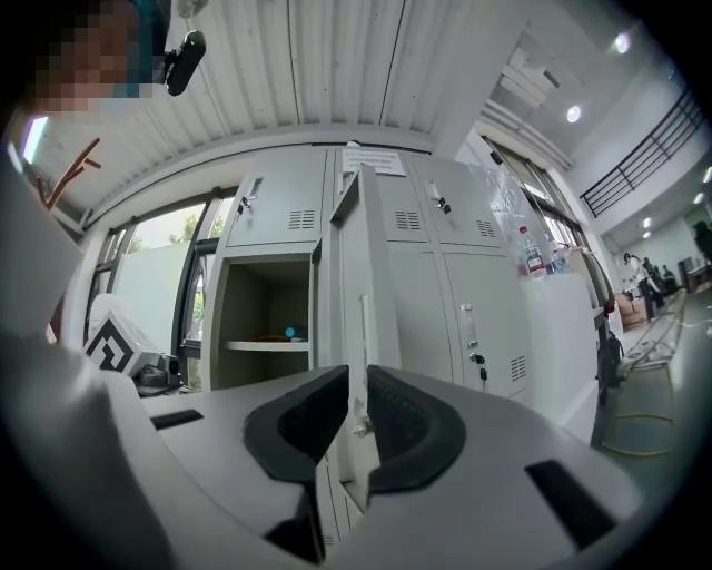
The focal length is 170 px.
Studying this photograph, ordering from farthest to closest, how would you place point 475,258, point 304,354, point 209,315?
point 304,354 > point 475,258 > point 209,315

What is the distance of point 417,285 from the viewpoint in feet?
1.261

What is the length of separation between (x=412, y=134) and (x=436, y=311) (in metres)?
1.681

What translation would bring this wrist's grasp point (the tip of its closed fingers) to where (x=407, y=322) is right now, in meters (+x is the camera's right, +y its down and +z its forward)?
(0.115, 0.033, 0.248)

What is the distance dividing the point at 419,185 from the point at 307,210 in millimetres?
379

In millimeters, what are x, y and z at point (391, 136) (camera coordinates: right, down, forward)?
(279, -1250, 1152)

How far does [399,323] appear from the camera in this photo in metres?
0.352

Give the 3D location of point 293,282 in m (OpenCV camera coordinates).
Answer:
(-0.263, -0.003, 0.653)

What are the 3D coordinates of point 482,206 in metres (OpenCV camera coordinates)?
(0.462, -0.285, 0.512)

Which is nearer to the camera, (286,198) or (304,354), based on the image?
(286,198)

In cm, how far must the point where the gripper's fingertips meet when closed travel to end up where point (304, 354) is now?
67.4

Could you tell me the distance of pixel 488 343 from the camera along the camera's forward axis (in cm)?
35.2

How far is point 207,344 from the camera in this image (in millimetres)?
298

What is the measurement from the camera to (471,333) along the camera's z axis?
0.357 metres

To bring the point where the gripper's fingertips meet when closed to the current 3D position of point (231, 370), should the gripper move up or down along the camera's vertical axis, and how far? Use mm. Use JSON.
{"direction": "down", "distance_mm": 186}

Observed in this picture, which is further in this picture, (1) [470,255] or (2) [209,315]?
(1) [470,255]

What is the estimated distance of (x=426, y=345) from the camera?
0.341 meters

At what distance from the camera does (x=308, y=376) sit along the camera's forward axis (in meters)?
0.086

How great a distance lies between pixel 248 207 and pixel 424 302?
0.547 meters

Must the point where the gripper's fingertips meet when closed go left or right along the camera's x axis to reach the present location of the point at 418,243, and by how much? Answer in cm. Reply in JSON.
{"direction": "right", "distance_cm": 16.7}

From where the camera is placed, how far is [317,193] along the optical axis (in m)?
0.452

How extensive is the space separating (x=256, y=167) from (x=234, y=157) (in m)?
1.205

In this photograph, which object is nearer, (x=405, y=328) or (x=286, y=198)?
(x=405, y=328)

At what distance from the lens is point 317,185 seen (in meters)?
0.463

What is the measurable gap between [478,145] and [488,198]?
83.53 inches

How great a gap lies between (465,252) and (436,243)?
9.6 centimetres

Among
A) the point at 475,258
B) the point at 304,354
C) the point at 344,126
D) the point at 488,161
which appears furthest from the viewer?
the point at 488,161
